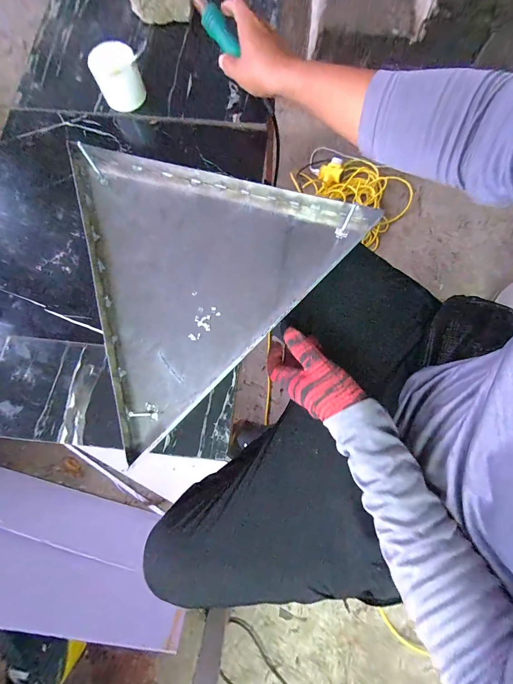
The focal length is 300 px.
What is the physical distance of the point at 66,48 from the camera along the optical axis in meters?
0.495

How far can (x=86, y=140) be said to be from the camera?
468 mm

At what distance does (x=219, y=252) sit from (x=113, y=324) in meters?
0.175

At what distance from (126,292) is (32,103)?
359mm

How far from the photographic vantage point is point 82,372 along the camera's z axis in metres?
0.392

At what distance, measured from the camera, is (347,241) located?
42.4 cm

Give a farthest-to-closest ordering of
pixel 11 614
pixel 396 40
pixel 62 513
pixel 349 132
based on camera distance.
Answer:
pixel 396 40
pixel 62 513
pixel 11 614
pixel 349 132

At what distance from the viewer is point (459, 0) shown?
1021mm

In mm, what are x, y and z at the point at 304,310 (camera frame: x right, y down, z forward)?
(83, -55, 518)

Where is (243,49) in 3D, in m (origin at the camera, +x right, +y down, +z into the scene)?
(-0.018, -0.393, 0.401)

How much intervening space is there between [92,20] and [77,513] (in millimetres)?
1095

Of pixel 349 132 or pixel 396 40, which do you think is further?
pixel 396 40

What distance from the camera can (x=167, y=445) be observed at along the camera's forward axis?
1.214 ft

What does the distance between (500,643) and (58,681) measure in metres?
0.830

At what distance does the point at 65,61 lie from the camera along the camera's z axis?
49.1 cm

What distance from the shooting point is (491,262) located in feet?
3.416

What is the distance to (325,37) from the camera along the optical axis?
3.973 feet

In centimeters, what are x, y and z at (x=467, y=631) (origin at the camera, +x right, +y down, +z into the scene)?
(17.5, 24.0, 24.8)

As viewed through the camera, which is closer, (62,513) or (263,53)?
(263,53)

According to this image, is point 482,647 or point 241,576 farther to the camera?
point 241,576

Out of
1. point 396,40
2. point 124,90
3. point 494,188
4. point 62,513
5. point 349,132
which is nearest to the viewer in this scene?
point 494,188

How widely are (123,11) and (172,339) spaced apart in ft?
1.995

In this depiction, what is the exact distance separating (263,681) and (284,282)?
107.4cm
